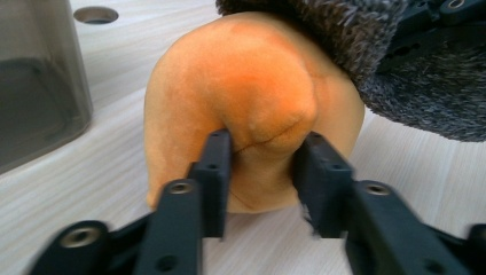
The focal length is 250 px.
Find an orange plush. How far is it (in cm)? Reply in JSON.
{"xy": [247, 78], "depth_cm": 8.7}
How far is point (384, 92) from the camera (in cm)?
12.7
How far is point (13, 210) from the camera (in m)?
0.145
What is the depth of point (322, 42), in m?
0.117
